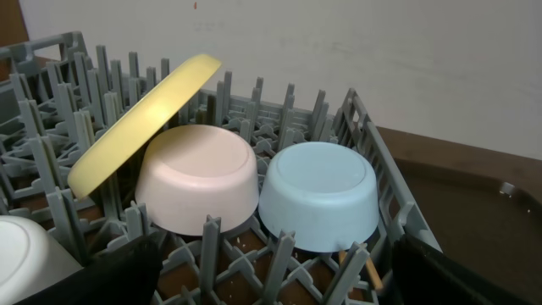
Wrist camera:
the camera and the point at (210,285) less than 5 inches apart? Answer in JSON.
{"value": false}
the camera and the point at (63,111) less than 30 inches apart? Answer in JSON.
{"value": true}
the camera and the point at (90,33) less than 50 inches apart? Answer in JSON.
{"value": true}
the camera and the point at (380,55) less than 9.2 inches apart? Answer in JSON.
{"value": false}
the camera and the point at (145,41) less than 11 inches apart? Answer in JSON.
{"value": false}
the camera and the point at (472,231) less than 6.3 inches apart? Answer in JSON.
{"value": false}
